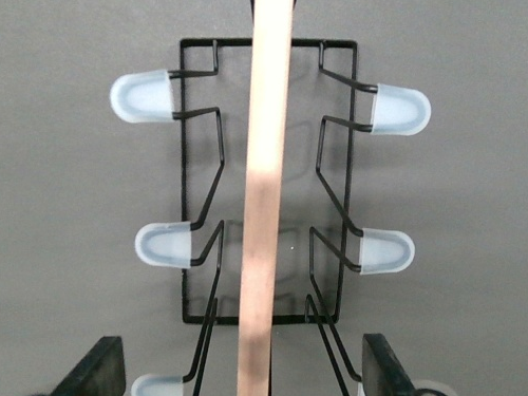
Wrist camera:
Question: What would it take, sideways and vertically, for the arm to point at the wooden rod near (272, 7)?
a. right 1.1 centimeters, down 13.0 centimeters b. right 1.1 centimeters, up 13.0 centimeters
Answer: b

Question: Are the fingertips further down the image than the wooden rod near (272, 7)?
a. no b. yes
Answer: b

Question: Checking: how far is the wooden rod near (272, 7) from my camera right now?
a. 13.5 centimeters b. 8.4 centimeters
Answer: a

